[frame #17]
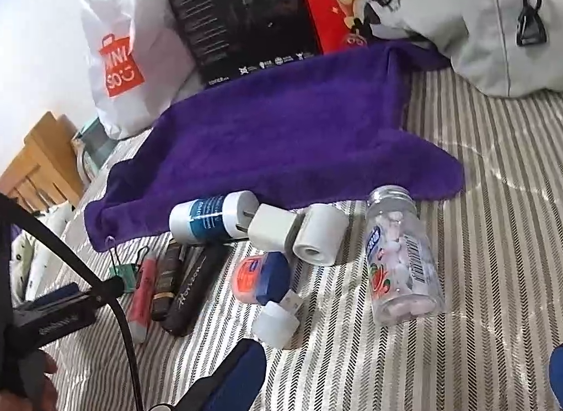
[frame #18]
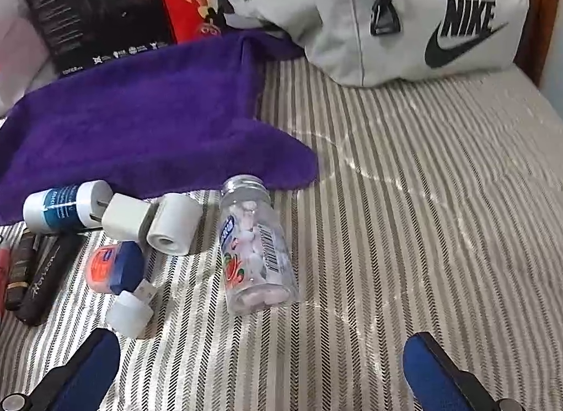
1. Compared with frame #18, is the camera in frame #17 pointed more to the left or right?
left
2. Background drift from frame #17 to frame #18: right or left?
left
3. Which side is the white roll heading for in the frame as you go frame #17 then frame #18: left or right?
left
